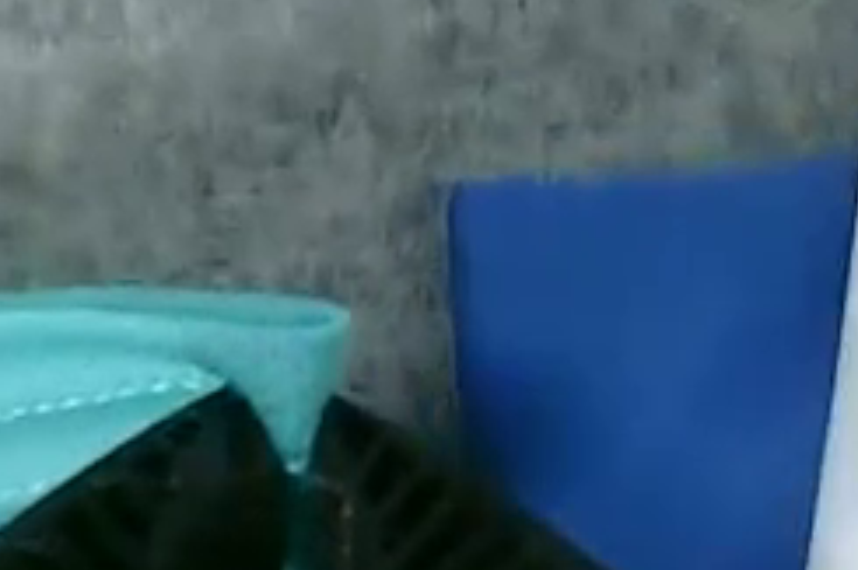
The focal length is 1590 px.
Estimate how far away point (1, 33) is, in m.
0.17
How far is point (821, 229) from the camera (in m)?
0.16
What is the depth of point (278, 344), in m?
0.15
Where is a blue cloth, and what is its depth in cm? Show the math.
Location: (642, 319)
Edge pixels: (459, 392), (820, 437)
Span in pixels = √((820 - 459)² + (437 - 392)²) = 364 px
Physical span ≈ 3.7 cm
Depth = focal length × physical span / span in pixels = 1590 × 3.7 / 364 = 16.2 cm
